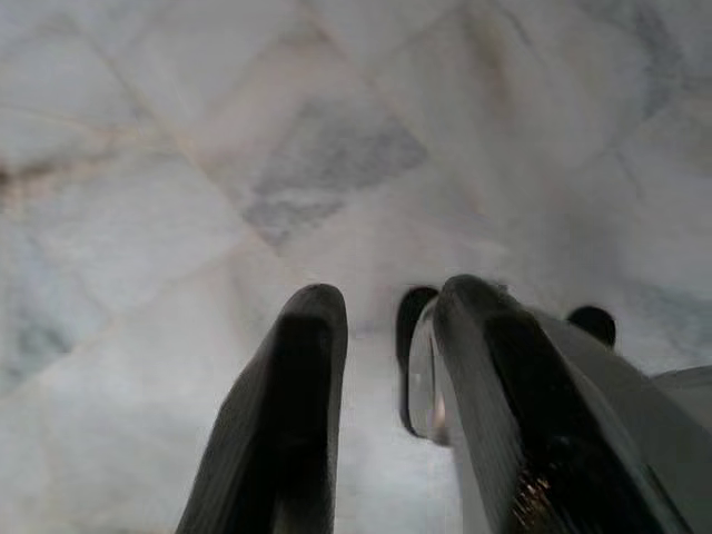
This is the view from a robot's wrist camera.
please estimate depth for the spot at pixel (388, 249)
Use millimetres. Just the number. 636
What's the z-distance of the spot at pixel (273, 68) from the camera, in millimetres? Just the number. 641
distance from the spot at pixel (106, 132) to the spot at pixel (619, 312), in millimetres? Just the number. 773
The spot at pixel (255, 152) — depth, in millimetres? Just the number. 642
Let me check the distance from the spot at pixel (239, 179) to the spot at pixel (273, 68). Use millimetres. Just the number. 165
